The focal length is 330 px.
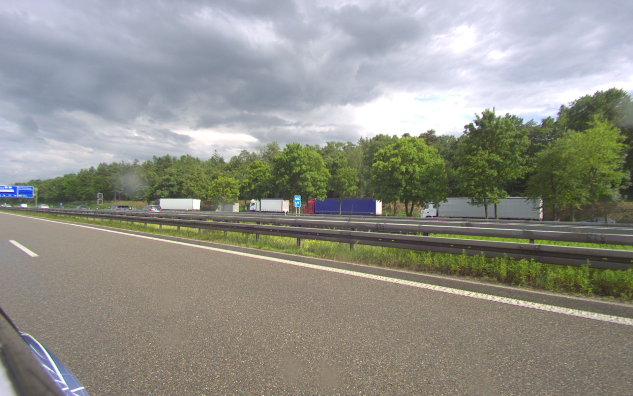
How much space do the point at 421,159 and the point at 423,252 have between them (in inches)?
1245

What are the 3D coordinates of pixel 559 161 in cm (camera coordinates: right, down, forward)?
(2648, -362, 3508)

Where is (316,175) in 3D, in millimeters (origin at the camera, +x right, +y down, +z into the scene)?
(669, -3047, 48291)

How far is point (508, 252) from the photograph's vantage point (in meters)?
5.84

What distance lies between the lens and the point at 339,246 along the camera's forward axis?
886 cm

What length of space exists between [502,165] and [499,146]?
309cm

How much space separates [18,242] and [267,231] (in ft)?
35.3

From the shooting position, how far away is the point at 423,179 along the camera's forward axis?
122 ft

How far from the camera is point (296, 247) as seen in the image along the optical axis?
30.8 feet

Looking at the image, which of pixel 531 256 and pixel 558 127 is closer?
pixel 531 256

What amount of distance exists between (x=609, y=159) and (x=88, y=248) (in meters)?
33.6

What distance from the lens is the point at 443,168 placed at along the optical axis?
39.2 meters

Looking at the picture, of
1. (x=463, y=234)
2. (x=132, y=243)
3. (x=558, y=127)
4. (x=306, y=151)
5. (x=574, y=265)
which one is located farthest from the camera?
(x=558, y=127)

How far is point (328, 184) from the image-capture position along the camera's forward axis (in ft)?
169

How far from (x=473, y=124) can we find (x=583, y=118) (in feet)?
135

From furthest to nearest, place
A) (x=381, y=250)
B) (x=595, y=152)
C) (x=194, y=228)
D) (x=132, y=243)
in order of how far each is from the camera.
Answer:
(x=595, y=152)
(x=194, y=228)
(x=132, y=243)
(x=381, y=250)

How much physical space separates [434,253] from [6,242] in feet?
53.6

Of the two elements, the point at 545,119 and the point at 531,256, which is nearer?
the point at 531,256

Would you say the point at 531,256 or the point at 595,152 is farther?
the point at 595,152

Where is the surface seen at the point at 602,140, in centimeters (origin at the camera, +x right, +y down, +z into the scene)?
(2338, -439, 2641)

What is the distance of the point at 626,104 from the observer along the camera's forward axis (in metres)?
55.4

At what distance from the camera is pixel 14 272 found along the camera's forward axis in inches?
285

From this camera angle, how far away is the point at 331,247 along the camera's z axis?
9.18 meters
